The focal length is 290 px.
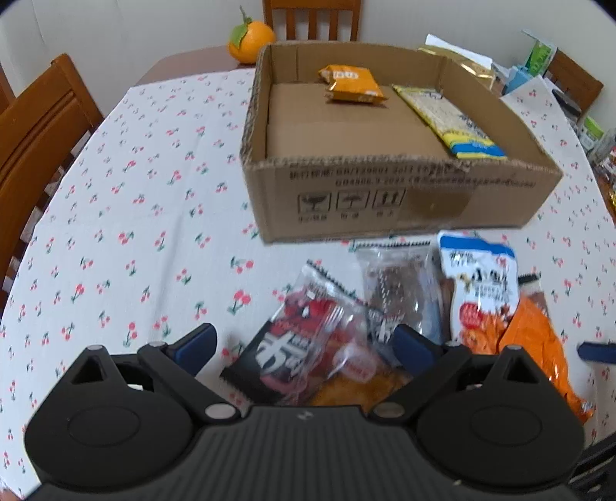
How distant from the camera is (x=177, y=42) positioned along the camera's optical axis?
2.852ft

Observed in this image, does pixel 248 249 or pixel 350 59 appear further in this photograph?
pixel 350 59

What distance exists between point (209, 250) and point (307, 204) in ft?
0.275

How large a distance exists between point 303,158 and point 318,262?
80 millimetres

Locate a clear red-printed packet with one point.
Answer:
(308, 339)

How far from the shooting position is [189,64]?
40.4 cm

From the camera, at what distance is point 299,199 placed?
0.548 feet

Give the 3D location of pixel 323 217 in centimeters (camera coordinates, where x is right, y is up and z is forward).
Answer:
(1.2, 2.7, 18.4)

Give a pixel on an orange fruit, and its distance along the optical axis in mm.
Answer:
[250, 37], 337 mm

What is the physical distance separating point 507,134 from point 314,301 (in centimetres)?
25.5

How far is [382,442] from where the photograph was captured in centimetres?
4.9

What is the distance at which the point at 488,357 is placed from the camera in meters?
0.083

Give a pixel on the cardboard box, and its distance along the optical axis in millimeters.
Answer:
(389,192), 167 millimeters

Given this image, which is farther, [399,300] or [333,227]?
[333,227]

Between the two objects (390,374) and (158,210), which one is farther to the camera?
(158,210)

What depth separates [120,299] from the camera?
182mm

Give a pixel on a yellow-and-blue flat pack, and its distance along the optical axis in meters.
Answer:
(450,123), 0.248 meters

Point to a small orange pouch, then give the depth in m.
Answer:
(354, 87), 0.268 m

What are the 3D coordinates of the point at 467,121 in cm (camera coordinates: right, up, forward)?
(18.1, 15.2, 25.4)

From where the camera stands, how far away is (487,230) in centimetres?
21.6

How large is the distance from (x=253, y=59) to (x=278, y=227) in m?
0.355

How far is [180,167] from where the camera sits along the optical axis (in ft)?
0.824
